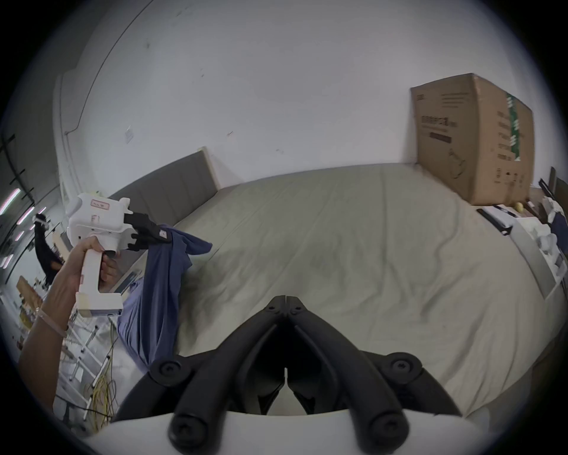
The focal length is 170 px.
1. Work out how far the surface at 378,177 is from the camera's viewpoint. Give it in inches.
28.3 inches
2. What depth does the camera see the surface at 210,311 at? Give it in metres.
0.322 metres
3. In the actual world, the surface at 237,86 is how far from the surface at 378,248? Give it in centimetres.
124.3 centimetres
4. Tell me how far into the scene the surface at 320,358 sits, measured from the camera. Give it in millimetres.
54 millimetres
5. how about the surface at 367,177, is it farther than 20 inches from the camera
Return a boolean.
True
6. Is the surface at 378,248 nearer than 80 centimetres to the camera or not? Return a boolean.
True
